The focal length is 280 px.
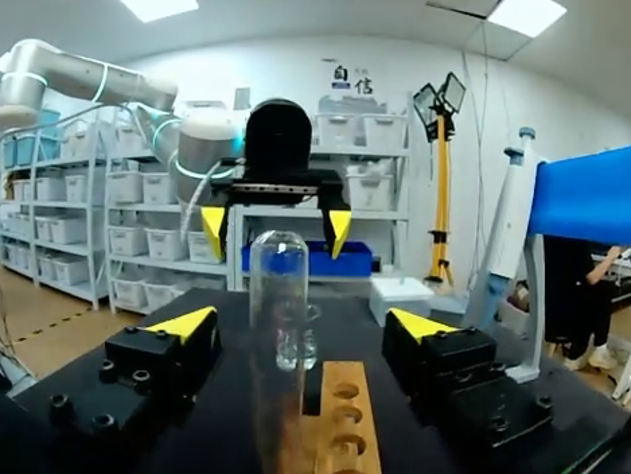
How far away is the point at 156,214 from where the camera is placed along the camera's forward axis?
2.34 m

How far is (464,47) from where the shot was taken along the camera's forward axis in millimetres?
2106

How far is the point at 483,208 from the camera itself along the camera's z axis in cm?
224.7

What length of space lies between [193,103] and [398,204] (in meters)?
1.78

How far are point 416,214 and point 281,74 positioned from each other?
5.607ft

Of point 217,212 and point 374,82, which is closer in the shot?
point 217,212

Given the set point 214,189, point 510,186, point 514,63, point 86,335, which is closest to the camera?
point 510,186

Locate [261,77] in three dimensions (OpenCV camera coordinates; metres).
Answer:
(-0.480, -1.434, 2.246)

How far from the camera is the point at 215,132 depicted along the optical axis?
0.39m

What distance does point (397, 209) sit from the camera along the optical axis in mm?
2160

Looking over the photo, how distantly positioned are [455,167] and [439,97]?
89.8 cm

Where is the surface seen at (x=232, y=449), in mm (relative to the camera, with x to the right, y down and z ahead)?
(-72, 198, 199)

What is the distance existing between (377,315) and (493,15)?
2.56 m

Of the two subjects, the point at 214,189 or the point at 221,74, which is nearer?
the point at 214,189

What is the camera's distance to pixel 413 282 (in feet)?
1.90

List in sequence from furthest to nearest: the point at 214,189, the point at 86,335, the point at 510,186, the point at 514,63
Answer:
the point at 514,63
the point at 86,335
the point at 214,189
the point at 510,186

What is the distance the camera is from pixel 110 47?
1938mm

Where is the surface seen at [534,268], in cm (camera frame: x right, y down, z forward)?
(25.2, 4.3, 25.4)

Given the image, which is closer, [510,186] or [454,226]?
[510,186]

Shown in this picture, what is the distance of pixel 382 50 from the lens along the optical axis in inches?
86.08

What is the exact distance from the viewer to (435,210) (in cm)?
227.7

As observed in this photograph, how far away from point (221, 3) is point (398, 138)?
1.84 meters

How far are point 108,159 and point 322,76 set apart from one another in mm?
2006
